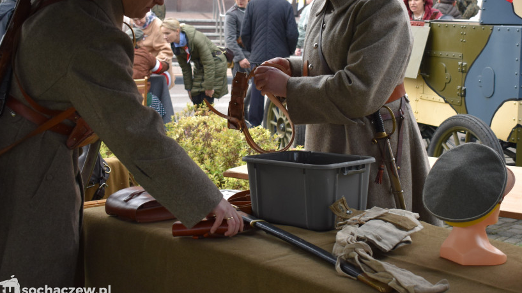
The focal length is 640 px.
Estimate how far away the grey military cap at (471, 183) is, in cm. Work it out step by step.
Edges: (424, 183), (507, 182)
True size ≈ 24.3 cm
Size in the image = √((507 - 424)² + (183 - 182)²) = 83 px
Distance from the camera = focal length × true size / size in the image = 640 × 24.3 / 83 = 187.4 cm
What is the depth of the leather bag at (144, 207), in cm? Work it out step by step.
Edges: (105, 212), (170, 212)
True size ≈ 23.2 cm
Size in the image = 170 - 105 = 65 px
Distance from the camera = focal length × true size / size in the image = 640 × 23.2 / 65 = 228.4 cm
